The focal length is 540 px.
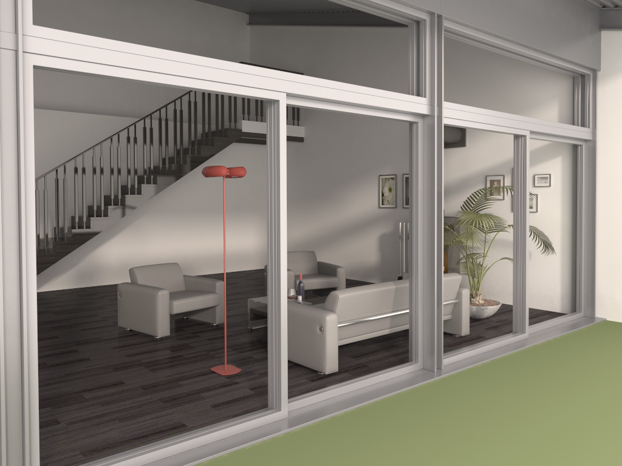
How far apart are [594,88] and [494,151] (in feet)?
5.12

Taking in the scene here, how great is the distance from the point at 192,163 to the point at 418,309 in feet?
19.5

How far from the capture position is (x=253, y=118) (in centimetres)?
1249

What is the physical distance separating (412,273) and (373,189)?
5.00 meters

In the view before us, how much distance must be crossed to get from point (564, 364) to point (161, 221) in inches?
294

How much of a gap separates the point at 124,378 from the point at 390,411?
2245mm

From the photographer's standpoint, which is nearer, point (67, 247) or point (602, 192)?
point (602, 192)

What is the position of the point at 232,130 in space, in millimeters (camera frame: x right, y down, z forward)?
(-1450, -1515, 10002)

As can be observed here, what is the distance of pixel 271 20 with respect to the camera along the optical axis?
38.9 ft

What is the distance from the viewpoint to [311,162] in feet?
35.8

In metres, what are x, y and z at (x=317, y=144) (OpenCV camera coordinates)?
(0.14, -1.36, 10.75)

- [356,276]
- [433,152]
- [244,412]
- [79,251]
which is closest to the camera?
[244,412]

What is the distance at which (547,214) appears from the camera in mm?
7177

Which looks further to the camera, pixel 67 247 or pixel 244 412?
pixel 67 247

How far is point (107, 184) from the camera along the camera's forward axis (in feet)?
31.3

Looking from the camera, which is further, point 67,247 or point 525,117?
point 67,247

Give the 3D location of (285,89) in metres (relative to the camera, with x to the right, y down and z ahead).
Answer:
(-0.17, -0.82, 3.59)

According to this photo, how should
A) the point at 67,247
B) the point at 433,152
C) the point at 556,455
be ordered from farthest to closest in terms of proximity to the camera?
1. the point at 67,247
2. the point at 433,152
3. the point at 556,455

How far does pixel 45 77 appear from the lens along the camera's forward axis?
32.1 feet

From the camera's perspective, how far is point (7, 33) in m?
2.54

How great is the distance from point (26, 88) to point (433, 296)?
3.41m

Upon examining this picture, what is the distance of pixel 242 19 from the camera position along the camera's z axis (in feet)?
40.8

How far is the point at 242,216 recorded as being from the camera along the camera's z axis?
11329 mm
